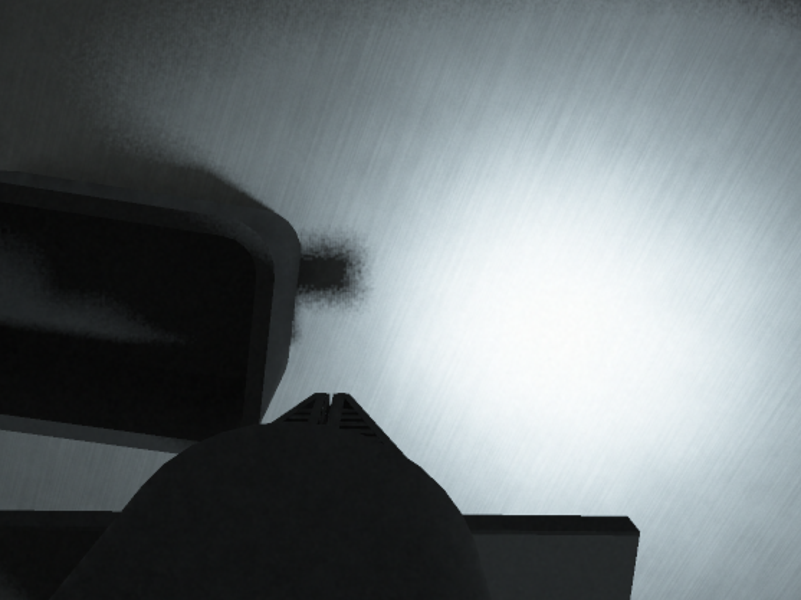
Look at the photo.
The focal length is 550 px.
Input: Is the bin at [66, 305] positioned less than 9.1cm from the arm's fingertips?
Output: no
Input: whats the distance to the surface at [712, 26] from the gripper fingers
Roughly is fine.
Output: around 20cm
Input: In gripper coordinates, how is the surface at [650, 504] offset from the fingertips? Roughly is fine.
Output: right by 14cm, down by 7cm and forward by 6cm
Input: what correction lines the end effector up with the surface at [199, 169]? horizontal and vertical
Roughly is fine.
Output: left by 6cm and up by 8cm
